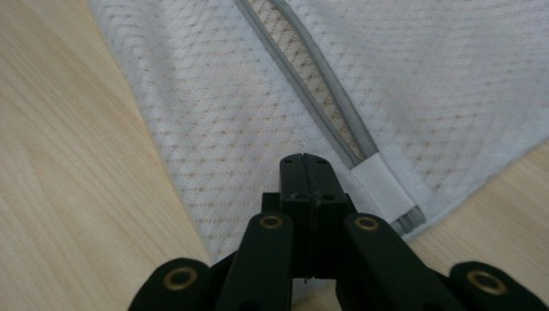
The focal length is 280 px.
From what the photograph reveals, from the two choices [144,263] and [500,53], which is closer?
[144,263]

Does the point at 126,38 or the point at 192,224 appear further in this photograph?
the point at 126,38

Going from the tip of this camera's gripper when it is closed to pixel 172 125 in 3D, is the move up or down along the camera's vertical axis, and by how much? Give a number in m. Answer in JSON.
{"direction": "up", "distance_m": 0.019}

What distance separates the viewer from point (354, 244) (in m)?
0.063

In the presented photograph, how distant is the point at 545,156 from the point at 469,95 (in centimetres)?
3.9

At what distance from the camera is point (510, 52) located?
5.37 inches

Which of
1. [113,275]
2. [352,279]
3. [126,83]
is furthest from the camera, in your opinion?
[126,83]

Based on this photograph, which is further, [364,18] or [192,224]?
[364,18]

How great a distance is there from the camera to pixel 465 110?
127mm

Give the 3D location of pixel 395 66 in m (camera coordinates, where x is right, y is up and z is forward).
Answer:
(0.058, 0.042, 0.134)

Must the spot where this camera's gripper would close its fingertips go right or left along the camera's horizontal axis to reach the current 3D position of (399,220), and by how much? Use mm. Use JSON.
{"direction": "right", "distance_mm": 32}

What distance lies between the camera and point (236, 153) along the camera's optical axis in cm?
9.7

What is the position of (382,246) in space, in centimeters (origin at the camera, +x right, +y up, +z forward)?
(2.4, -2.0, 6.1)

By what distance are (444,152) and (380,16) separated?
76 mm

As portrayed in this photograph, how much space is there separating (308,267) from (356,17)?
0.409ft

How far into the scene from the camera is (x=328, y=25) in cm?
13.4

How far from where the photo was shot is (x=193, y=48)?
0.131 m

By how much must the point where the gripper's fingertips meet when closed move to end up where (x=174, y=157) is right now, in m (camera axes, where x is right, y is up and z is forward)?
(-0.049, 0.006, 0.002)

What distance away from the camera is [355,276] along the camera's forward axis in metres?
0.065

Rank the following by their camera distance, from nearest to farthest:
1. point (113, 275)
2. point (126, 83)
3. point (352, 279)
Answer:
point (352, 279)
point (113, 275)
point (126, 83)

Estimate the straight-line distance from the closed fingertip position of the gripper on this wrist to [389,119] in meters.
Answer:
0.043

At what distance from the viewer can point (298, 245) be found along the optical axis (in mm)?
77

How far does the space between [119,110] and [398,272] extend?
0.120 m

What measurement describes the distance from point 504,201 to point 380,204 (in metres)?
0.062

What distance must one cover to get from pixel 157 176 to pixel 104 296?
46 mm

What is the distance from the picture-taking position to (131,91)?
0.124 meters

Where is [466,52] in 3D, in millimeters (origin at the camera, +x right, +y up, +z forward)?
(96, 51, 138)
